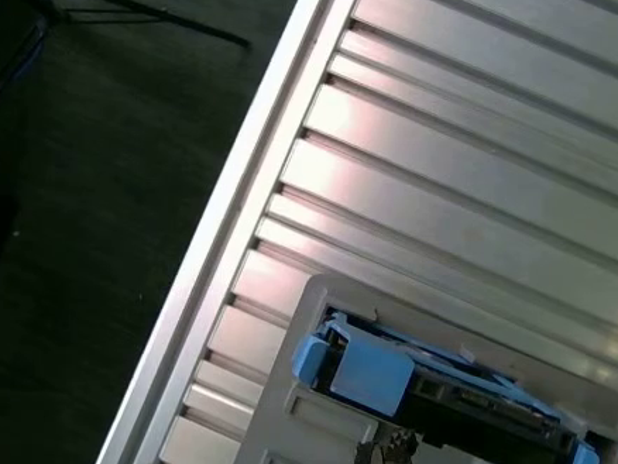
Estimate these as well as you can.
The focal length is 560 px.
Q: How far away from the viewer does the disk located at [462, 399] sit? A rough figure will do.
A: 21 cm
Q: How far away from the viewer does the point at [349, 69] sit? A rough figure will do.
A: 37 cm
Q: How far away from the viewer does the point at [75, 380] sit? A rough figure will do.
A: 122 cm
